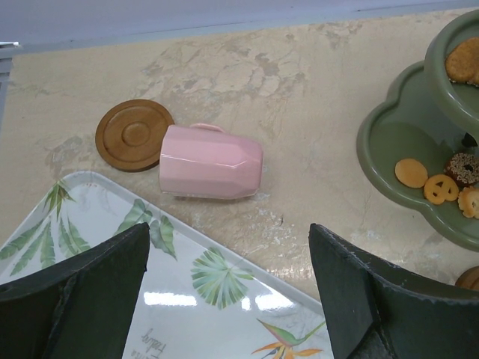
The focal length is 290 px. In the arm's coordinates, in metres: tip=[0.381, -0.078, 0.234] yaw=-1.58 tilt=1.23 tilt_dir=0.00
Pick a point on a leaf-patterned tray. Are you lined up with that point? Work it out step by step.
Leaf-patterned tray: at (208, 304)
Spot straight below the gripper: (237, 269)
Gap right in the picture ≈ -0.034 m
Gap up in the picture ≈ -0.038 m
Picture right, in the arm's axes = (cos(yaw), sin(yaw)) = (cos(-1.58), sin(-1.58)) = (-0.009, -1.000)
Picture up, in the arm's axes = (-sin(yaw), cos(yaw)) = (1.000, -0.009)
Move = gap right × picture right + gap up × picture up = -0.034 × (-0.009, -1.000) + (-0.038) × (1.000, -0.009) = (-0.038, 0.034) m
New position = tip + move = (0.381, -0.078) + (-0.038, 0.034) = (0.343, -0.044) m
Length of the move = √((-0.038)² + 0.034²) = 0.051 m
Lined up (within 0.02 m)? 0.051 ≥ 0.02, so no
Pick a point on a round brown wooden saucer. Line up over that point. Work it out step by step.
Round brown wooden saucer: at (132, 129)
Spot straight below the gripper: (237, 269)
Gap right in the picture ≈ -0.150 m
Gap up in the picture ≈ 0.188 m
Picture right, in the arm's axes = (cos(yaw), sin(yaw)) = (cos(-1.58), sin(-1.58)) = (-0.009, -1.000)
Picture up, in the arm's axes = (-sin(yaw), cos(yaw)) = (1.000, -0.009)
Move = gap right × picture right + gap up × picture up = -0.150 × (-0.009, -1.000) + 0.188 × (1.000, -0.009) = (0.189, 0.148) m
New position = tip + move = (0.381, -0.078) + (0.189, 0.148) = (0.570, 0.070) m
Length of the move = √(0.189² + 0.148²) = 0.240 m
Lined up before moving (within 0.02 m)? 0.240 ≥ 0.02, so no
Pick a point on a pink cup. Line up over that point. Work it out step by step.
Pink cup: at (206, 162)
Spot straight below the gripper: (237, 269)
Gap right in the picture ≈ -0.033 m
Gap up in the picture ≈ 0.104 m
Picture right, in the arm's axes = (cos(yaw), sin(yaw)) = (cos(-1.58), sin(-1.58)) = (-0.009, -1.000)
Picture up, in the arm's axes = (-sin(yaw), cos(yaw)) = (1.000, -0.009)
Move = gap right × picture right + gap up × picture up = -0.033 × (-0.009, -1.000) + 0.104 × (1.000, -0.009) = (0.104, 0.032) m
New position = tip + move = (0.381, -0.078) + (0.104, 0.032) = (0.485, -0.046) m
Length of the move = √(0.104² + 0.032²) = 0.109 m
Lined up before moving (within 0.02 m)? 0.109 ≥ 0.02, so no
